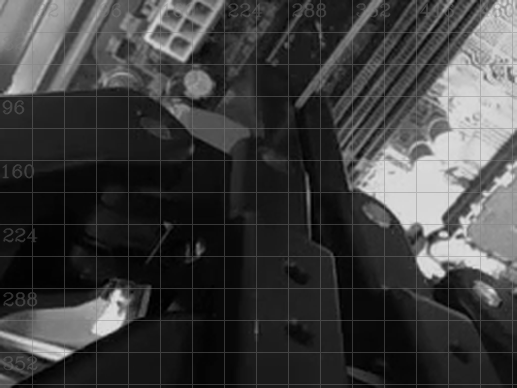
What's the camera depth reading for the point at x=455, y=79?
17.9 cm
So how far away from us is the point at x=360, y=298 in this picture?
10.6 cm
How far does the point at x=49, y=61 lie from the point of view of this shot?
18.5 cm
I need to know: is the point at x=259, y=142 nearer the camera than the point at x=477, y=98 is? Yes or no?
yes
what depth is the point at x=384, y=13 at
16.4 cm
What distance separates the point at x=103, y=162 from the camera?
9.9 cm
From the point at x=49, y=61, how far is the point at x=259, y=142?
7.8 cm
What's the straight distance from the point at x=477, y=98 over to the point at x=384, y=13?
3.3 cm
